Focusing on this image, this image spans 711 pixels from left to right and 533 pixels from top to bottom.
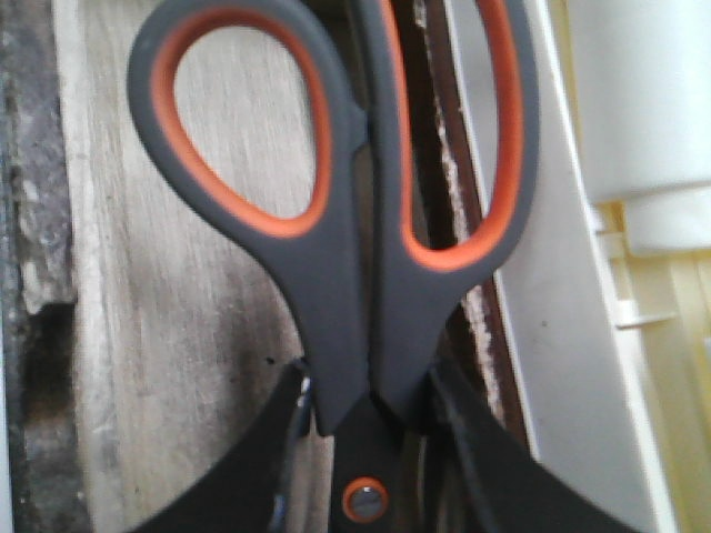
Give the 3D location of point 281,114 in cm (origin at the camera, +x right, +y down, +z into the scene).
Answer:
(-3.2, -5.7, 22.1)

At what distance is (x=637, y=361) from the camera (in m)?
0.120

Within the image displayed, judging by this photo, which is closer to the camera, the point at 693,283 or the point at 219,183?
the point at 219,183

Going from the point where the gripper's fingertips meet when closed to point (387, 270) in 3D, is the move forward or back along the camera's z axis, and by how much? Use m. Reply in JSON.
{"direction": "back", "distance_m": 0.020}

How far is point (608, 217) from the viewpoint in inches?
4.87

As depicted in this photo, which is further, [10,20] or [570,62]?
[570,62]

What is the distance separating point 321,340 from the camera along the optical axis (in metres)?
0.099

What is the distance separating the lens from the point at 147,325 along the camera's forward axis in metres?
0.169

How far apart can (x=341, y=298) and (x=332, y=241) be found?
10 millimetres

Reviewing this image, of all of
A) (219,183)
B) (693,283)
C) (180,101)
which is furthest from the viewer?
(180,101)

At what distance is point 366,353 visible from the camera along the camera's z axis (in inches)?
3.99

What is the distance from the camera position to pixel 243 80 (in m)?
0.216

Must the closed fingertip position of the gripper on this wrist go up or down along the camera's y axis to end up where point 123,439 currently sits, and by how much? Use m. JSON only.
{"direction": "down", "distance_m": 0.022}

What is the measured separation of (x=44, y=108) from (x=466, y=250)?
8.4 centimetres

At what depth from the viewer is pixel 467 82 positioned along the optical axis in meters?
0.150

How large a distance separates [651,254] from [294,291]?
7.8 centimetres

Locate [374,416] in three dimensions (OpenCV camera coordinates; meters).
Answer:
(0.003, 0.031, 0.104)

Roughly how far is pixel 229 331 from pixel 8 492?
8.5 centimetres

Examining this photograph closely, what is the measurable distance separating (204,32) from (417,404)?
0.242 ft

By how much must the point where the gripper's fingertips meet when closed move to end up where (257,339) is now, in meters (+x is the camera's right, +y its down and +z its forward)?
(-0.036, -0.003, 0.068)

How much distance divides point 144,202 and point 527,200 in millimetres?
127

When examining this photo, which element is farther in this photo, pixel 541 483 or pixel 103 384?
pixel 103 384

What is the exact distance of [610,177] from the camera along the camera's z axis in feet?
0.394

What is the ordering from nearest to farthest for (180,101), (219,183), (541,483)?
(541,483)
(219,183)
(180,101)

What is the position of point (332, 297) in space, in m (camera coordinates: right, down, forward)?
(-0.005, 0.008, 0.098)

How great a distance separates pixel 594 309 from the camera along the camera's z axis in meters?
0.122

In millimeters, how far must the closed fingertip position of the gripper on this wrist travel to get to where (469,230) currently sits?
54
